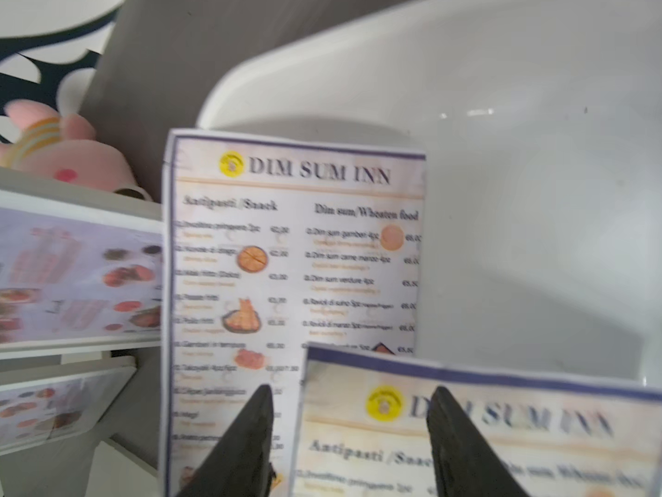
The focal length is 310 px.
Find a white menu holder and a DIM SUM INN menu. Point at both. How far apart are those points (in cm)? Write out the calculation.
White menu holder: pixel (49, 250), depth ≈ 15.8 cm
DIM SUM INN menu: pixel (293, 237), depth ≈ 16.9 cm
Offset across the image ≈ 12.2 cm
Depth offset = 16.9 - 15.8 = 1.1 cm
Total distance = sqrt(offset across the image^2 + depth offset^2) = sqrt(12.2^2 + 1.1^2) = 12.2 cm
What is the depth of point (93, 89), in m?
0.399
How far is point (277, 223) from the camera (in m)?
0.167
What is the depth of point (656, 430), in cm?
11.1
